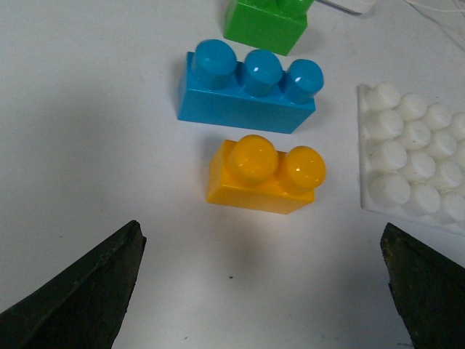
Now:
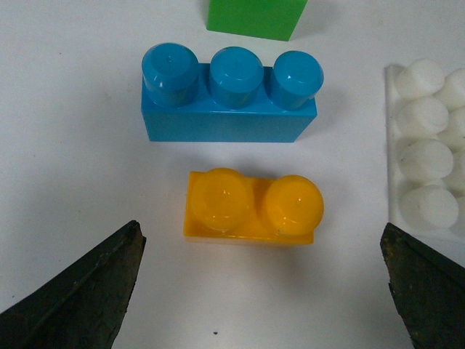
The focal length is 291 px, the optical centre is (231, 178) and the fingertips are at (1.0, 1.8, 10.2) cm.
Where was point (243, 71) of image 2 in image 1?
[269, 68]
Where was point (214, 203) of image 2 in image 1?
[253, 158]
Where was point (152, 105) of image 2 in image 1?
[195, 85]
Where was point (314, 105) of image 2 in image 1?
[313, 103]
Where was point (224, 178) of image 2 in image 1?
[259, 141]
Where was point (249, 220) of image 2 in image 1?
[270, 179]
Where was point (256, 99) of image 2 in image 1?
[273, 92]
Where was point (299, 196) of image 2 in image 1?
[311, 159]
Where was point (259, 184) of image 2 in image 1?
[278, 152]
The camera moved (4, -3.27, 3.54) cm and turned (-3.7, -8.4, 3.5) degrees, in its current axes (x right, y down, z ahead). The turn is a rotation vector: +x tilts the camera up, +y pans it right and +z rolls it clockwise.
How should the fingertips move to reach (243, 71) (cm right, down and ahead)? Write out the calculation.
Match in image 1: (269, 68)
Lens distortion: small
With the camera's turn undone = (269, 68) rotated by (3.7, 8.4, -3.5) degrees = (307, 39)
Disparity in x = 307 - 243 = 64 px
Pixels from centre = 307 - 231 = 76 px
Depth = (focal length · move right - pixels from centre · move ahead) / disparity = (291 · 4 - 76 · 3.54) / 64 = (1164 - 269.04) / 64 = 894.96 / 64 = 14.0 cm
Right of the camera = (x - centre x) · depth / focal length = (243 - 231) · 14.0 / 291 = 0.6 cm
Down from the camera = (y - centre y) · depth / focal length = (71 - 178) · 14.0 / 291 = -5.1 cm
Offset = (right, down, depth) - fingertips = (0.6, -5.1, 14.0) - (1.0, 1.8, 10.2) = (-0.4, -6.9, 3.8) cm
If I closed now, would that point be between the fingertips? no
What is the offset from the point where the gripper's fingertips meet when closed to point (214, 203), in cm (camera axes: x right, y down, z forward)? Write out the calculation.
Match in image 1: (253, 158)
Lens distortion: small
With the camera's turn undone = (253, 158) rotated by (3.7, 8.4, -3.5) degrees = (295, 136)
Disparity in x = 295 - 214 = 81 px
Pixels from centre = 295 - 231 = 64 px
Depth = (focal length · move right - pixels from centre · move ahead) / disparity = (291 · 4 - 64 · 3.54) / 81 = (1164 - 226.56) / 81 = 937.44 / 81 = 11.6 cm
Right of the camera = (x - centre x) · depth / focal length = (214 - 231) · 11.6 / 291 = -0.7 cm
Down from the camera = (y - centre y) · depth / focal length = (203 - 178) · 11.6 / 291 = 1.0 cm
Offset = (right, down, depth) - fingertips = (-0.7, 1.0, 11.6) - (1.0, 1.8, 10.2) = (-1.7, -0.8, 1.4) cm
If I closed now, would that point be between the fingertips? no
